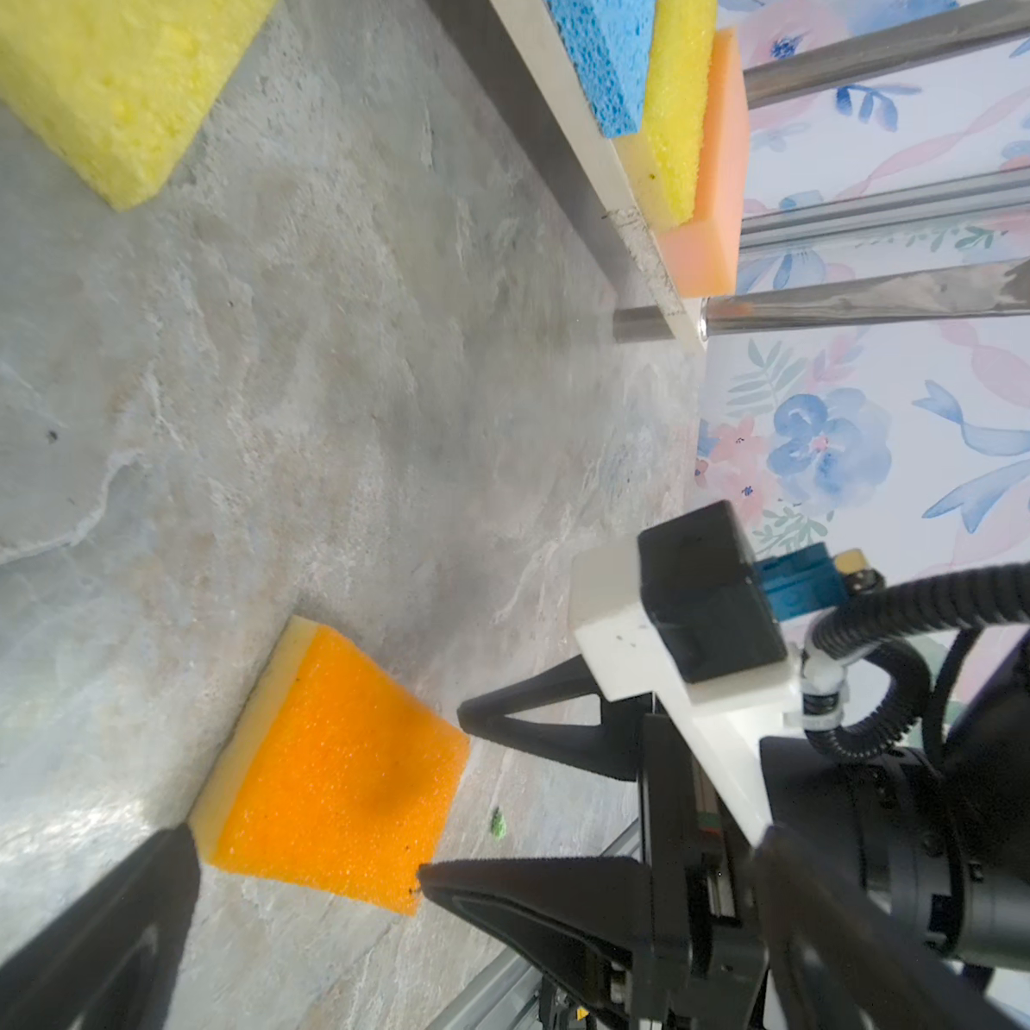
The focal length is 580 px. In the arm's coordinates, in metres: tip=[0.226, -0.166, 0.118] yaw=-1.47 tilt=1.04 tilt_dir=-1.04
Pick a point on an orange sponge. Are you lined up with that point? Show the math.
Orange sponge: at (323, 805)
Spot straight below the gripper: (114, 713)
Offset right in the image: about 0.055 m
Offset up in the image: about -0.045 m
Image right, in the arm's axes = (cos(yaw), sin(yaw)) = (cos(-1.47), sin(-1.47)) = (0.101, -0.995)
Image up, in the arm's axes = (-sin(yaw), cos(yaw)) = (0.995, 0.101)
Move = offset right * image right + offset up * image up = 0.055 * (0.101, -0.995) + (-0.045) * (0.995, 0.101) = (-0.039, -0.059) m
Goal = tip + move = (0.226, -0.166) + (-0.039, -0.059) = (0.187, -0.225) m
Length of the move = sqrt((-0.039)^2 + (-0.059)^2) = 0.071 m
Lined up (within 0.02 m)? 0.071 >= 0.02, so no
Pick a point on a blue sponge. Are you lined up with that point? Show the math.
Blue sponge: at (610, 61)
Spot straight below the gripper: (114, 713)
Offset right in the image: about 0.132 m
Offset up in the image: about 0.190 m
Image right, in the arm's axes = (cos(yaw), sin(yaw)) = (cos(-1.47), sin(-1.47)) = (0.101, -0.995)
Image up, in the arm's axes = (-sin(yaw), cos(yaw)) = (0.995, 0.101)
Move = offset right * image right + offset up * image up = 0.132 * (0.101, -0.995) + 0.190 * (0.995, 0.101) = (0.202, -0.112) m
Goal = tip + move = (0.226, -0.166) + (0.202, -0.112) = (0.428, -0.278) m
Length of the move = sqrt(0.202^2 + (-0.112)^2) = 0.231 m
Lined up (within 0.02 m)? 0.231 >= 0.02, so no
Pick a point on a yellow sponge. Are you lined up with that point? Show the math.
Yellow sponge: at (109, 72)
Spot straight below the gripper: (114, 713)
Offset right in the image: about -0.002 m
Offset up in the image: about 0.140 m
Image right, in the arm's axes = (cos(yaw), sin(yaw)) = (cos(-1.47), sin(-1.47)) = (0.101, -0.995)
Image up, in the arm's axes = (-sin(yaw), cos(yaw)) = (0.995, 0.101)
Move = offset right * image right + offset up * image up = -0.002 * (0.101, -0.995) + 0.140 * (0.995, 0.101) = (0.139, 0.016) m
Goal = tip + move = (0.226, -0.166) + (0.139, 0.016) = (0.365, -0.150) m
Length of the move = sqrt(0.139^2 + 0.016^2) = 0.140 m
Lined up (within 0.02 m)? 0.140 >= 0.02, so no
